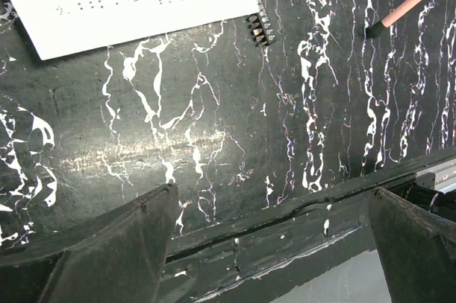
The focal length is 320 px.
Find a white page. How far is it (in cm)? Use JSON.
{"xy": [86, 10], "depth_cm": 23.6}
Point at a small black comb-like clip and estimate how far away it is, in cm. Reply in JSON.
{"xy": [262, 27], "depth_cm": 36.6}
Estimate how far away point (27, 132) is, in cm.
26.0
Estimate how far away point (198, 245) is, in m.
0.38
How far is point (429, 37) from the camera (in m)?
0.60
